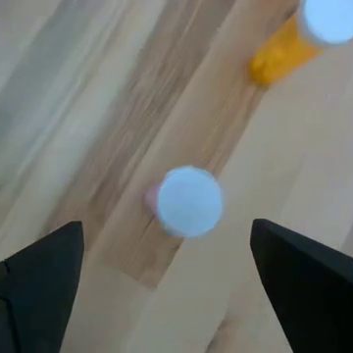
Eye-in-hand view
The distance from the camera to the small pink bottle at [186, 200] is 127 mm.
The distance from the camera to pixel [291, 185] is 209 mm.
The distance from the camera to pixel [64, 200] is 176 mm.
The distance from the camera to pixel [149, 159] is 188 mm.
